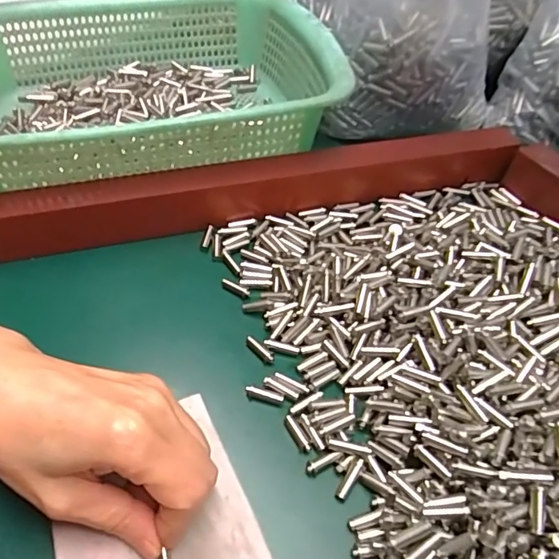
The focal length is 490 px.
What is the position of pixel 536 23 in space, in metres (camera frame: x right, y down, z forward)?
(0.213, -0.212, 0.423)

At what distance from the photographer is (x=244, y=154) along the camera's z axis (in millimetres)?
350

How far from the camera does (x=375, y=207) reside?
1.239 feet

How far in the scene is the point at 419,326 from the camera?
282 mm

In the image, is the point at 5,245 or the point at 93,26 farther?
the point at 93,26

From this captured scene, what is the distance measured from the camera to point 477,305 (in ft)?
0.944

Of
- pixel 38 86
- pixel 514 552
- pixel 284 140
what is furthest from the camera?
pixel 38 86

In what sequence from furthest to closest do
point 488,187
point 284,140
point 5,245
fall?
point 488,187 → point 284,140 → point 5,245

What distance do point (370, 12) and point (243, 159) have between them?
15.3cm

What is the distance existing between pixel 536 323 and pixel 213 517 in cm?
21.5

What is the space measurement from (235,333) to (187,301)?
4.2cm

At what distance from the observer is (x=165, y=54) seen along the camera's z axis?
46.7 cm

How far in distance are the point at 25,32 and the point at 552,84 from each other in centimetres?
43.6

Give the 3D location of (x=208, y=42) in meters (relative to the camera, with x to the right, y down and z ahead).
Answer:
(-0.069, -0.227, 0.472)

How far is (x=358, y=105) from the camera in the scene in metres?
0.407

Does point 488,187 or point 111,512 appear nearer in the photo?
point 111,512

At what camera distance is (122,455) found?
0.178 metres

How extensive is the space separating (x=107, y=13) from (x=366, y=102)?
24.2 centimetres

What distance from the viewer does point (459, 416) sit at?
242 millimetres

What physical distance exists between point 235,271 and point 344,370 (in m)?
0.099

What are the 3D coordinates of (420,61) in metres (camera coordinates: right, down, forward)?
(0.103, -0.159, 0.368)

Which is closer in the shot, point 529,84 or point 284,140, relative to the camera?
point 284,140

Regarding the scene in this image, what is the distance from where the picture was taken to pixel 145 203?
31.9 centimetres
